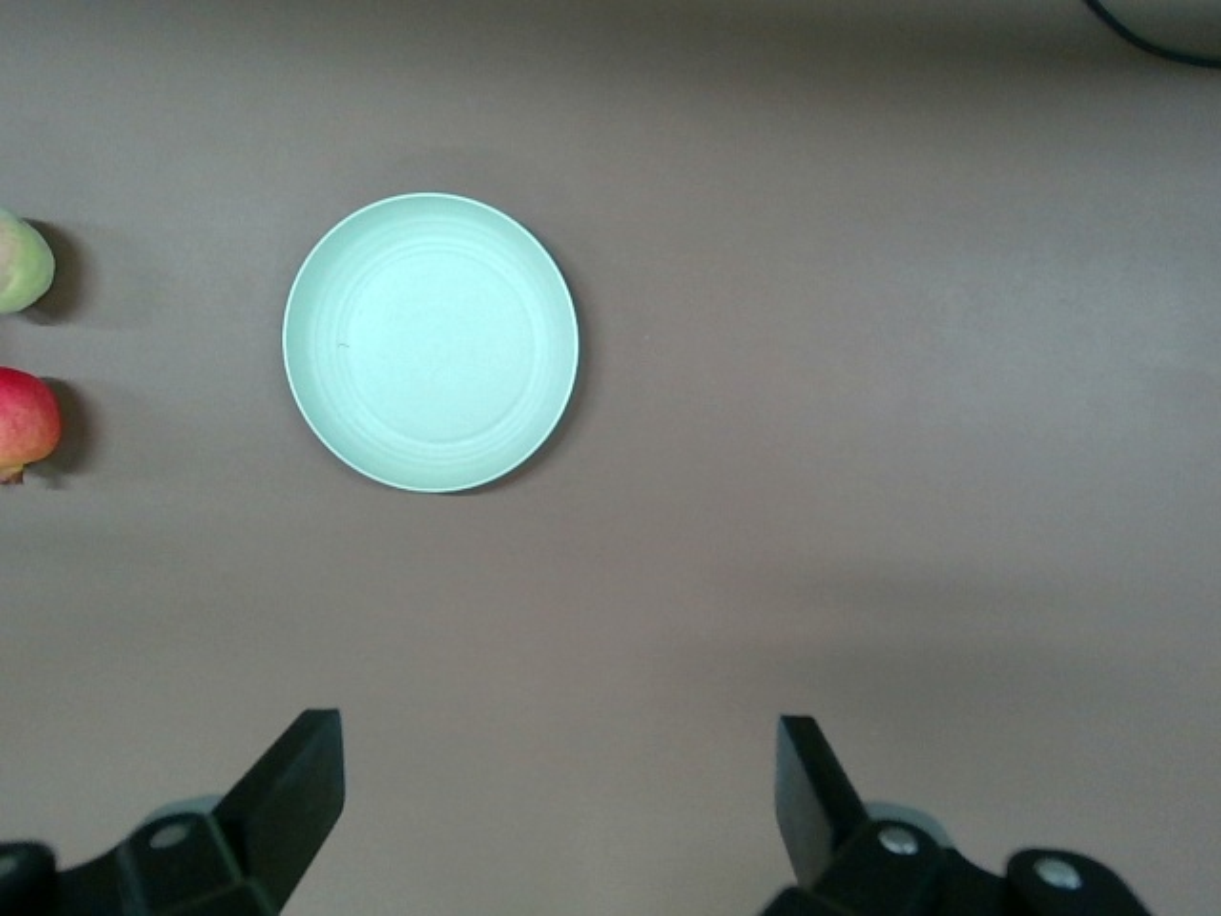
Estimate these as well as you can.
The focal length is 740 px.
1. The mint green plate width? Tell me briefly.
roughly 23 cm
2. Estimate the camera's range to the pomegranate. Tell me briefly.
The camera is 54 cm from the pomegranate.
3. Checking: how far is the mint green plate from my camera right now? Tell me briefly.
58 cm or so.
